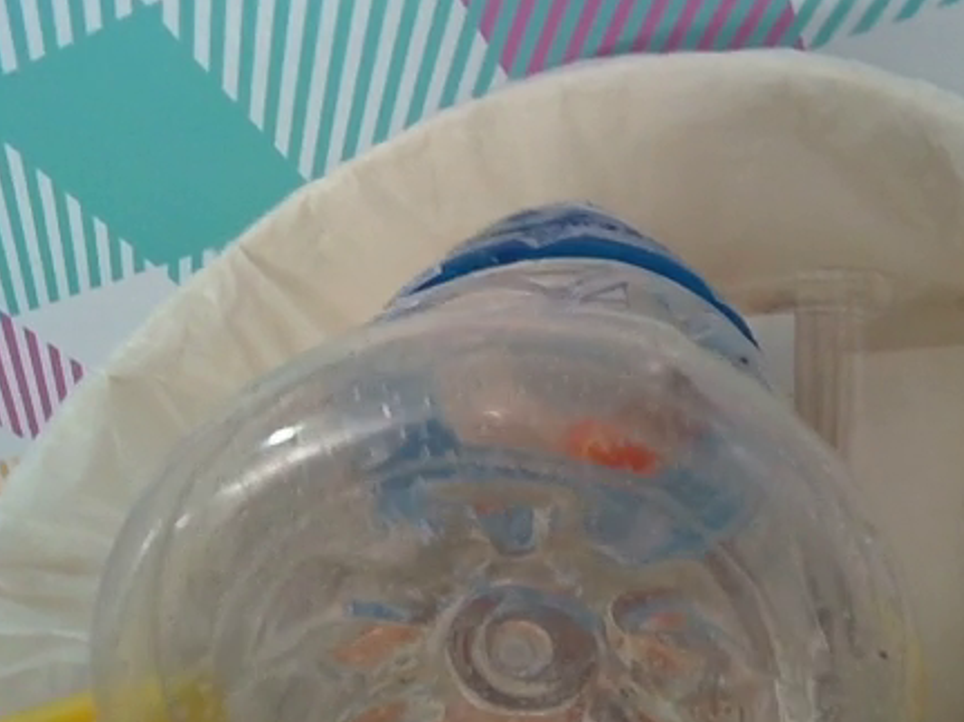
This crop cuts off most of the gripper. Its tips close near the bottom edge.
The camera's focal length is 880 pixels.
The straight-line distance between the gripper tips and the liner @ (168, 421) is 19.8 cm.
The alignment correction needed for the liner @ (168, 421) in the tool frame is 12.4 cm left and 4.7 cm down.
